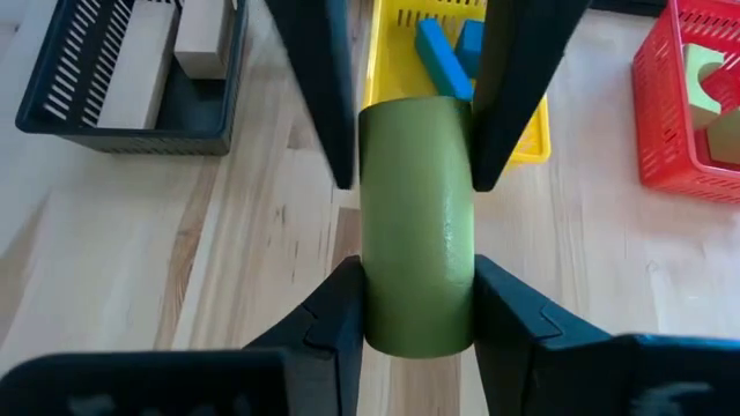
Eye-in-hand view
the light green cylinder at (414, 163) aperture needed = 27 mm
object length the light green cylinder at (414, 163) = 61 mm
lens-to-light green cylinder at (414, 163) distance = 87 mm
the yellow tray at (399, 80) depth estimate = 300 mm
